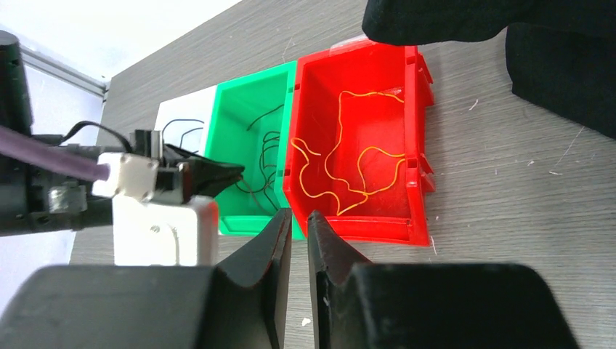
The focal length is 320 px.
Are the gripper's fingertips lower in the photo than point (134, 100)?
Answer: Yes.
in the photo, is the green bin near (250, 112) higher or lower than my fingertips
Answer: Higher.
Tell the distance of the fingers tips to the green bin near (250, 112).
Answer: 301 millimetres.
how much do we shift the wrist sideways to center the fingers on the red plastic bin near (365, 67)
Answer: Right: 64 millimetres.
